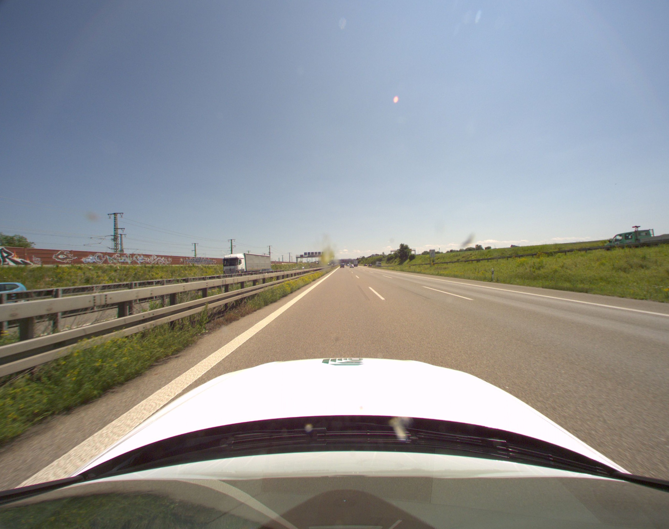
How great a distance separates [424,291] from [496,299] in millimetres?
3806

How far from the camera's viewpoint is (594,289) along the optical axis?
1274 cm

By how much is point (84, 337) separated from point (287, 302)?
22.7 feet

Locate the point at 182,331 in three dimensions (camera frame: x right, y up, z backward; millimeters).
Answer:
(-2922, -1258, -4681)

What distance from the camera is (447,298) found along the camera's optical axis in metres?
10.9

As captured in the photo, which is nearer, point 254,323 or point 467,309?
point 254,323

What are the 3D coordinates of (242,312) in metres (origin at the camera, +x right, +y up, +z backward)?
(-2.99, -1.50, -7.74)

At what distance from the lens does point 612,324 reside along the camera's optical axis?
615cm

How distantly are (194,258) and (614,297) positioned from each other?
7193 cm

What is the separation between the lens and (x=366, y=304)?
31.4 ft

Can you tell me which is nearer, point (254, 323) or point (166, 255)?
point (254, 323)

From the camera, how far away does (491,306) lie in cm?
865

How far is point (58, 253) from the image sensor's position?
33.3 metres

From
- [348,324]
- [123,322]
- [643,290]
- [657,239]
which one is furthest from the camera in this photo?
[657,239]

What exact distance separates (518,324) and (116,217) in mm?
69278

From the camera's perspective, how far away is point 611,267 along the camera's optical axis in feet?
60.3

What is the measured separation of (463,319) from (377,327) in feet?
8.32

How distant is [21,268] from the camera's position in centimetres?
2783

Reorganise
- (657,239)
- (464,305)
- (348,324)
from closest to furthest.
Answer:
(348,324) → (464,305) → (657,239)

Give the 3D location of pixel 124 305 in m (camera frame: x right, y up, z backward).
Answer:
(-3.86, -0.76, -4.50)

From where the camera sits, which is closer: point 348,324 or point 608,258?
point 348,324

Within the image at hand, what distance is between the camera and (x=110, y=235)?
51346 millimetres

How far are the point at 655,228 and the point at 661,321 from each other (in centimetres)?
2855
